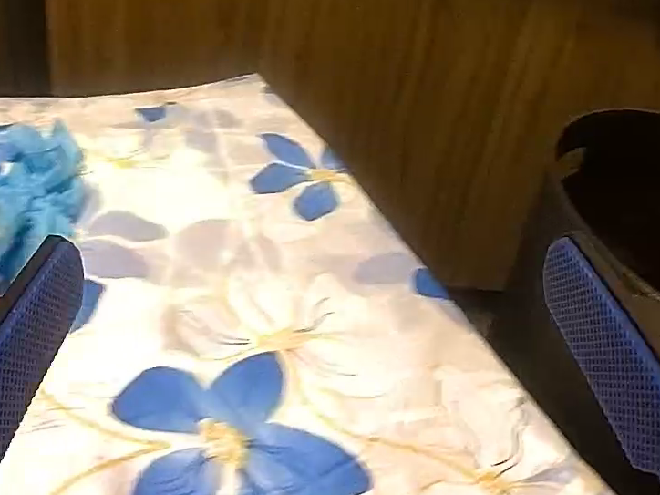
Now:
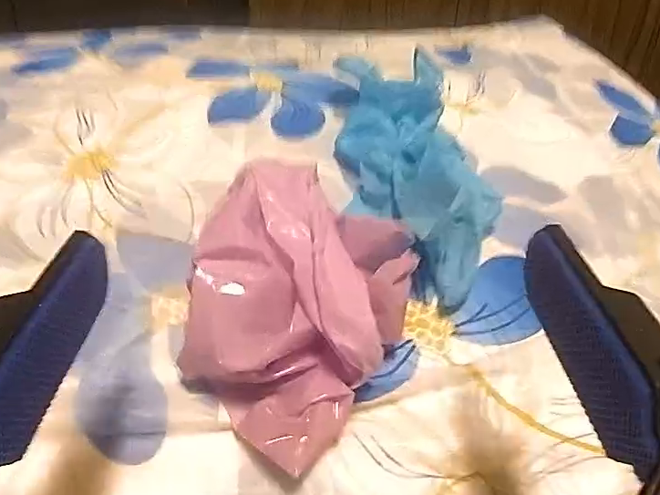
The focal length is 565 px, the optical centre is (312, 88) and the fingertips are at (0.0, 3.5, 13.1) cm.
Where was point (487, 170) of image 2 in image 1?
[104, 214]
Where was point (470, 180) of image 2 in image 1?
[54, 221]
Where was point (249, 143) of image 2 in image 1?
out of view
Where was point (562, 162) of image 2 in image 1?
[183, 208]
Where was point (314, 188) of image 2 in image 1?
out of view
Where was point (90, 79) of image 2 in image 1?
out of view
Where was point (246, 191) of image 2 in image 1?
out of view
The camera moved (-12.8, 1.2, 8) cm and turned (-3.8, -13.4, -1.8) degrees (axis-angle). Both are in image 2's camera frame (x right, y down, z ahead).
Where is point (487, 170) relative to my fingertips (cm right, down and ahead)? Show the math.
Match in image 1: (104, 214)
Lens distortion: too large to triangulate
Depth ≈ 25.1 cm
Right of the camera ≈ 8.1 cm
Down from the camera ≈ 3.8 cm
From the fingertips = (right, down, depth) - fingertips = (8.1, 3.8, 25.1) - (0.0, 3.5, 13.1) = (8.1, 0.3, 12.0) cm
Would closing now pinch that exact spot? no
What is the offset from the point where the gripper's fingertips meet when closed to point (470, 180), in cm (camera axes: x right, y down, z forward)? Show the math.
Match in image 1: (54, 221)
Lens distortion: too large to triangulate
Depth ≈ 20.6 cm
Right of the camera ≈ 6.0 cm
Down from the camera ≈ 3.5 cm
From the fingertips = (right, down, depth) - fingertips = (6.0, 3.5, 20.6) - (0.0, 3.5, 13.1) = (6.0, 0.0, 7.5) cm
Would closing now pinch that exact spot? no
